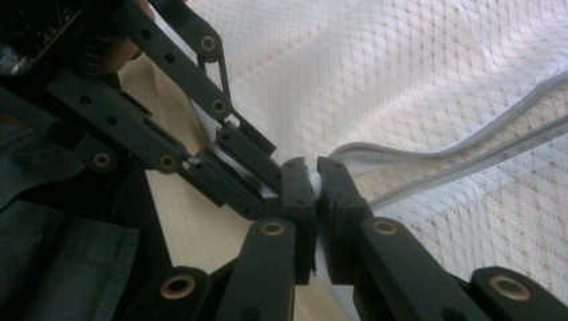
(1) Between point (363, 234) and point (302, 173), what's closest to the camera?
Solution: Point (363, 234).
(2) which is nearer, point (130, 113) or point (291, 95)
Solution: Point (130, 113).
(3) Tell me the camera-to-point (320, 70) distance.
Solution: 6.4 in.
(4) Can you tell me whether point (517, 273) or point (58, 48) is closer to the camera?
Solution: Point (517, 273).
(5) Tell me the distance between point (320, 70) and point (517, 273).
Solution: 5.1 in.
